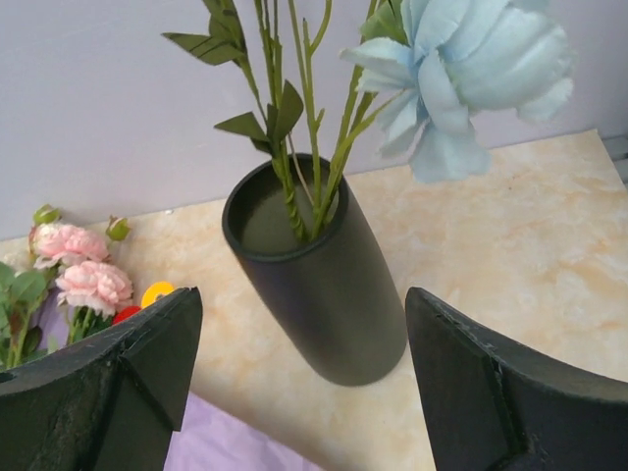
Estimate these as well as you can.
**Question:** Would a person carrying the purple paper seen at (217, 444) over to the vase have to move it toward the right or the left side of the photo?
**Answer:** right

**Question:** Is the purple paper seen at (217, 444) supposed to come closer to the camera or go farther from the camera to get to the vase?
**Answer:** closer

